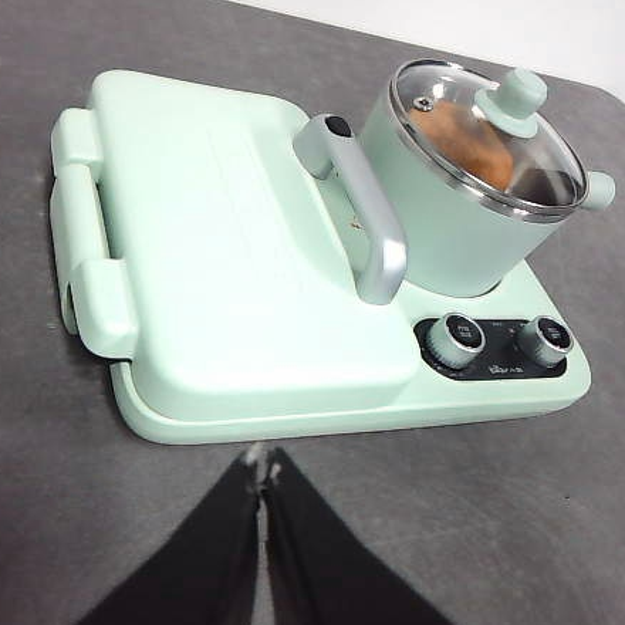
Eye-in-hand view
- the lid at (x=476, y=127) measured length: 152 millimetres.
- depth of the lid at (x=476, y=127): 440 millimetres.
